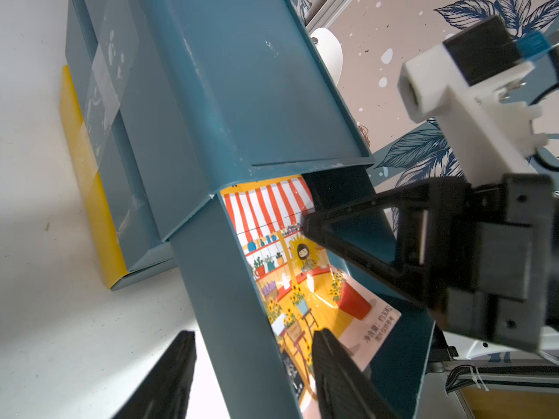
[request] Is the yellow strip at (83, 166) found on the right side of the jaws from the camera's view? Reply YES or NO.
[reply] NO
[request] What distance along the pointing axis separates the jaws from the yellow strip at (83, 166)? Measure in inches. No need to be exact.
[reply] 6 inches
